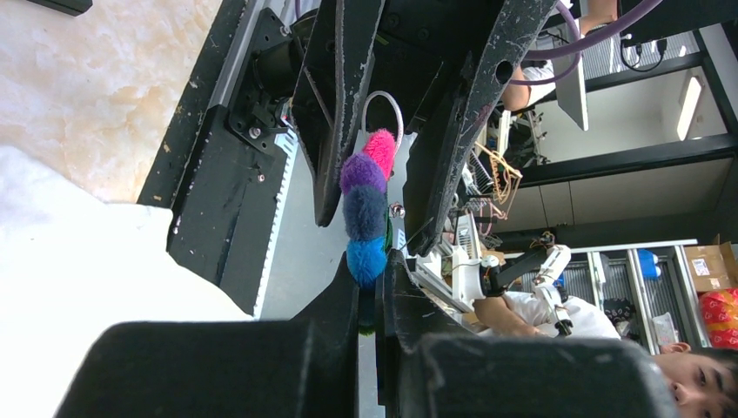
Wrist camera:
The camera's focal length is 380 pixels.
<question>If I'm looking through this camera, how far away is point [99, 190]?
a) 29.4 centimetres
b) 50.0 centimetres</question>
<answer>a</answer>
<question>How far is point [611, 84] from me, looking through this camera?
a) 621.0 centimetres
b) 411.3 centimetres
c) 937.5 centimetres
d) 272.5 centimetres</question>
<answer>b</answer>
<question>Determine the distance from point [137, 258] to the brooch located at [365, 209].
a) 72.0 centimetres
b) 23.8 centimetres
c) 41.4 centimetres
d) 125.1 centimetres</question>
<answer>b</answer>
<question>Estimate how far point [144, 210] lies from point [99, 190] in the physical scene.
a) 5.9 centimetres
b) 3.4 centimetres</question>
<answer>b</answer>
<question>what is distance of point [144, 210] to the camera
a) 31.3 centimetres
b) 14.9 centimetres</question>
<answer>a</answer>
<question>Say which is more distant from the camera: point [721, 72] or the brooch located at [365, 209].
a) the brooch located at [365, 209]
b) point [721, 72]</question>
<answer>b</answer>
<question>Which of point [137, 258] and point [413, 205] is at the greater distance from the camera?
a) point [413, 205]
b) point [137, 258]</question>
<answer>b</answer>
